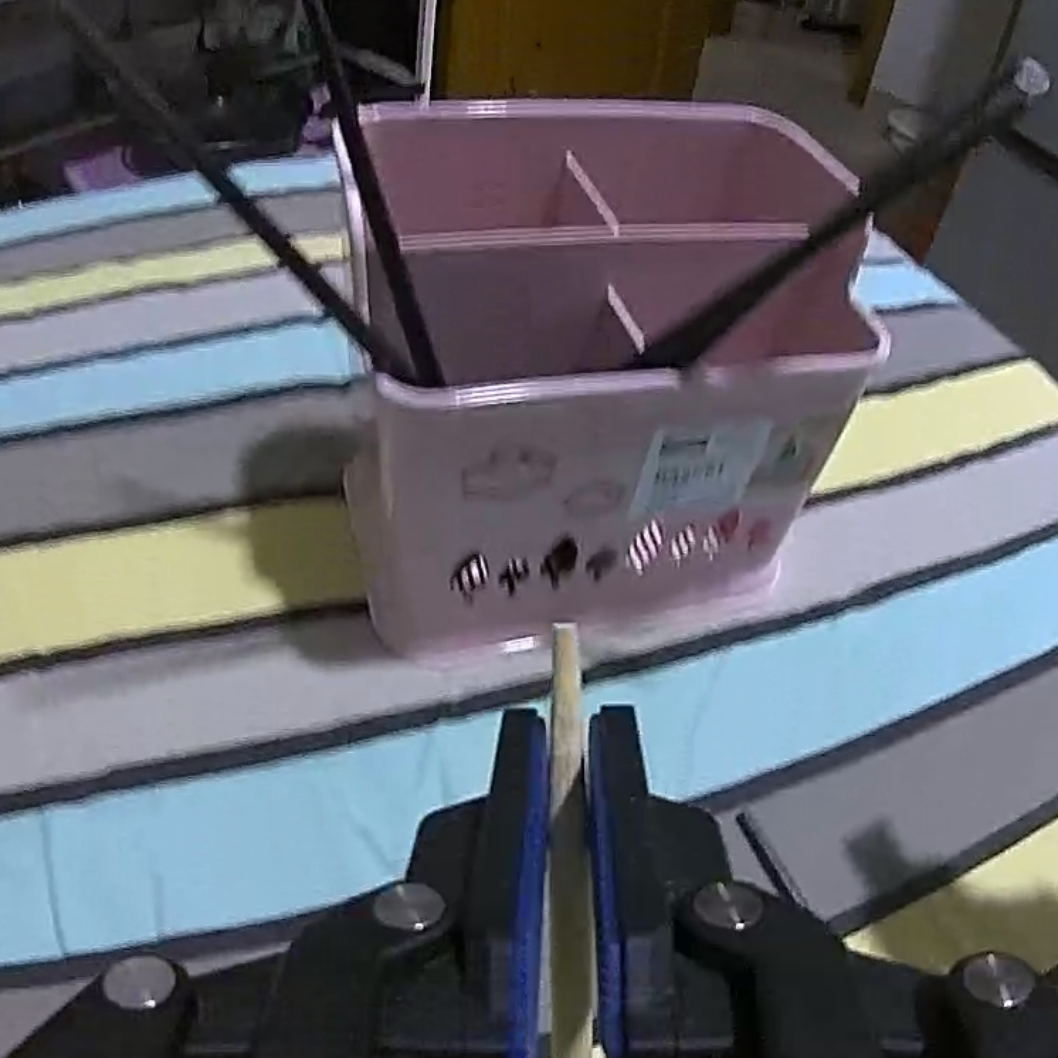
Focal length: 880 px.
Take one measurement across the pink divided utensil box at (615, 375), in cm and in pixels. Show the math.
True span ≈ 16.6 cm
Opposite edges: (615, 102), (615, 620)
Apparent span = 620 − 102 = 518 px
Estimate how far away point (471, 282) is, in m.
0.224
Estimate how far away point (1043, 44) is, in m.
0.918
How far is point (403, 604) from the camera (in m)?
0.257
